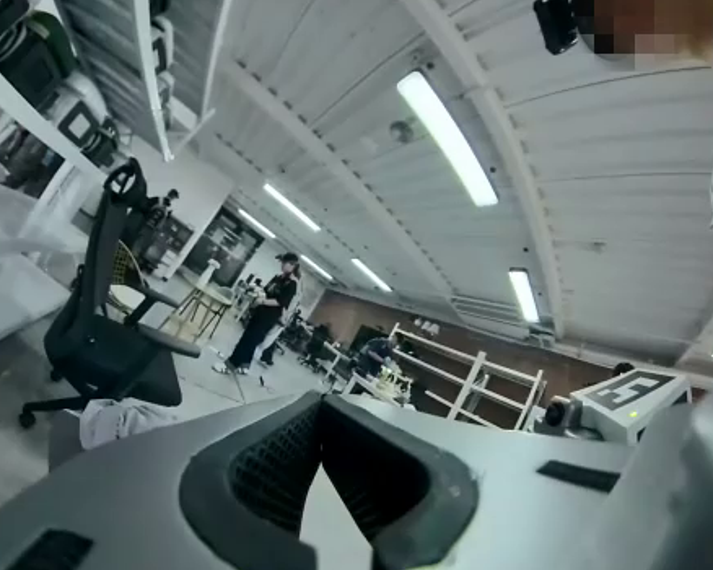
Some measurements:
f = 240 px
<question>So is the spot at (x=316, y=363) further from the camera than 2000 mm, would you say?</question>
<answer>yes</answer>
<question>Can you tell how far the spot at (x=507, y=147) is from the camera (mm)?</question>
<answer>1564</answer>
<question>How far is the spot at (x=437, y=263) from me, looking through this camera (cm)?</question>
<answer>412.5</answer>
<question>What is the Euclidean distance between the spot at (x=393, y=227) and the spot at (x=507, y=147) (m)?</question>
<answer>2.080</answer>
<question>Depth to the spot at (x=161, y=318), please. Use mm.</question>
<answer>2370</answer>
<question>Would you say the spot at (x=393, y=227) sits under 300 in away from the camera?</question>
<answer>yes</answer>
